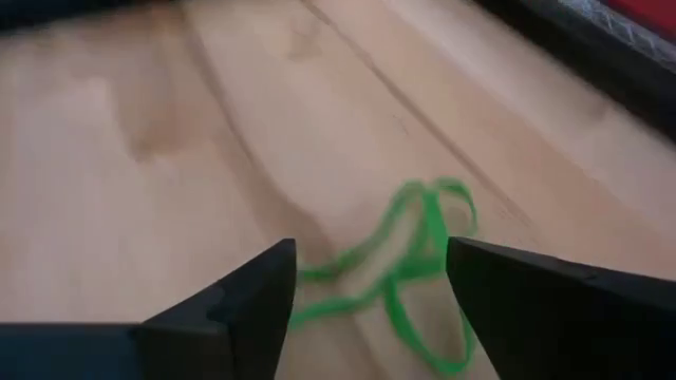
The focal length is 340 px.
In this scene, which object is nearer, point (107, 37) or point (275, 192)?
point (275, 192)

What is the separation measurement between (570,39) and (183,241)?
0.751 feet

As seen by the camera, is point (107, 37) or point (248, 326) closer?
point (248, 326)

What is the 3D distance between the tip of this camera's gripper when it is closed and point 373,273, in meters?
0.025

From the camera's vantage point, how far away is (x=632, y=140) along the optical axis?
0.175m

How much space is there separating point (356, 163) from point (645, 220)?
0.130 m

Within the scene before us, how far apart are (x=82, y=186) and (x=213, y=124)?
6.3 centimetres

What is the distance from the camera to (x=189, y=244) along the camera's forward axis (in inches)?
5.29

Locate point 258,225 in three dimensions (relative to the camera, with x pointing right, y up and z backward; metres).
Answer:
(-0.033, -0.014, -0.140)

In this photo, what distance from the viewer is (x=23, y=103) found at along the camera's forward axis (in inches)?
6.81

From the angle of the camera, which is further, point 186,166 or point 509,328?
point 186,166

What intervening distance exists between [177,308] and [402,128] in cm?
13.7

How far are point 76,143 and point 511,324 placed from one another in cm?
19.1

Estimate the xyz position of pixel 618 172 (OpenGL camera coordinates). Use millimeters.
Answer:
(134, 9, -163)

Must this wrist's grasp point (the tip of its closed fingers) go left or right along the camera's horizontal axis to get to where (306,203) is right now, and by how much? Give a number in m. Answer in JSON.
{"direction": "left", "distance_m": 0.025}

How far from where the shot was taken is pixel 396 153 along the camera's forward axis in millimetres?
164

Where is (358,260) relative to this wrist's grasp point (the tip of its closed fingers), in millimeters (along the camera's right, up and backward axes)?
(-3, -8, -24)

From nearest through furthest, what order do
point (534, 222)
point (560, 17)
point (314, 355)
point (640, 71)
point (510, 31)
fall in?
point (314, 355)
point (534, 222)
point (640, 71)
point (560, 17)
point (510, 31)

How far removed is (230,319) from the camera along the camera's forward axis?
61 millimetres

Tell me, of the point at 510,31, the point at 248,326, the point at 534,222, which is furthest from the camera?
the point at 510,31

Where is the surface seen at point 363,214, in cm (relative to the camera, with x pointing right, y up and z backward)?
(1.0, -1.0, -14.5)

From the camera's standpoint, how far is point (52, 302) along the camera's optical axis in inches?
4.74

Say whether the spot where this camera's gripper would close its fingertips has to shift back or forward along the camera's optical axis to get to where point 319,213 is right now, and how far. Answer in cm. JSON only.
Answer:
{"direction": "forward", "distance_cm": 3.5}

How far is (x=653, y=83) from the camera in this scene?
172mm

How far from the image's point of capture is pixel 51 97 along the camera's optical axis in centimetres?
17.6

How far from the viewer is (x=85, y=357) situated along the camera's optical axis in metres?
0.036

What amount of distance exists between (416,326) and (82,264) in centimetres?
12.6
